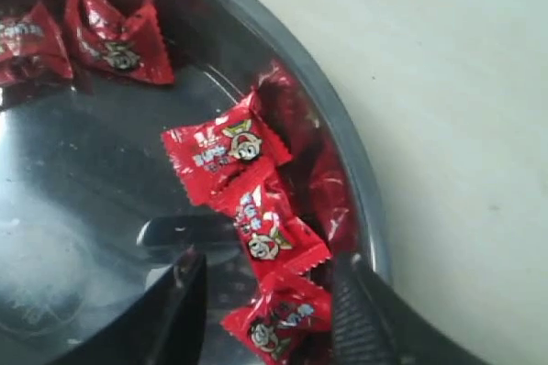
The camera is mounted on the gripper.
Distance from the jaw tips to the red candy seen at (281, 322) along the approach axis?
Measured along the approach axis, the fingertips are short of the red candy seen at (281, 322) by 0.8 inches.

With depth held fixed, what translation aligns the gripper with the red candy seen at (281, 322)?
Centering the claw on the red candy seen at (281, 322) means moving it 0.1 inches right and 1.1 inches down.

